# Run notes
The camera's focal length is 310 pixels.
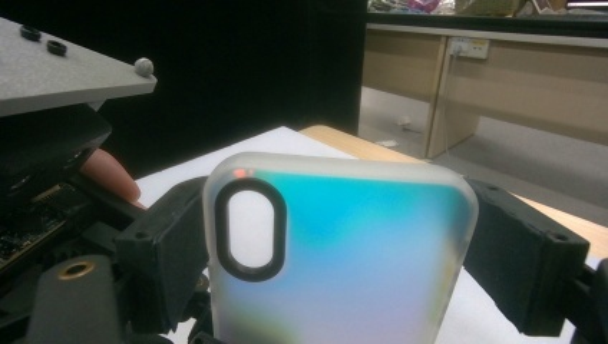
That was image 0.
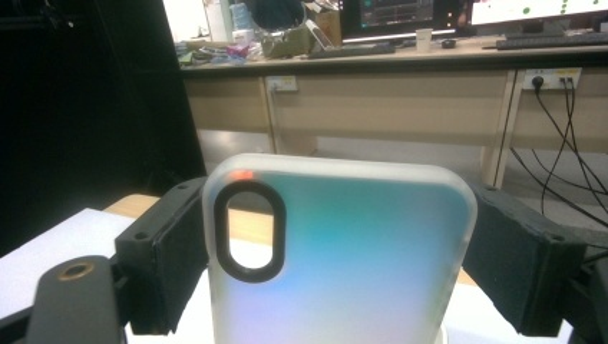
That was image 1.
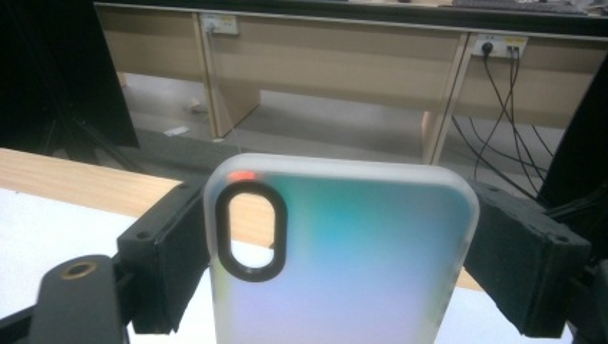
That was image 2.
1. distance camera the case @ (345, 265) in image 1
approx. 8.3 cm
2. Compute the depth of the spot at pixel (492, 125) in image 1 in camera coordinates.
approx. 144.0 cm
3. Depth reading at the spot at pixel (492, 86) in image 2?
approx. 132.1 cm
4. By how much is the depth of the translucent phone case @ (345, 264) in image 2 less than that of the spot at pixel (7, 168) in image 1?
97.3 cm
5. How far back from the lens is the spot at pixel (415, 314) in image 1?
approx. 8.8 cm
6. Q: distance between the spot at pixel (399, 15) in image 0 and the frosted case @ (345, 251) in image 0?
approx. 123.9 cm
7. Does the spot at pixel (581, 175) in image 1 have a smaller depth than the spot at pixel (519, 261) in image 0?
no
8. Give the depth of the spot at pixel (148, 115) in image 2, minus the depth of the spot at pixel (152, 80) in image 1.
68.4 cm
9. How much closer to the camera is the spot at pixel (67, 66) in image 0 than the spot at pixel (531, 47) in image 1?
115.8 cm
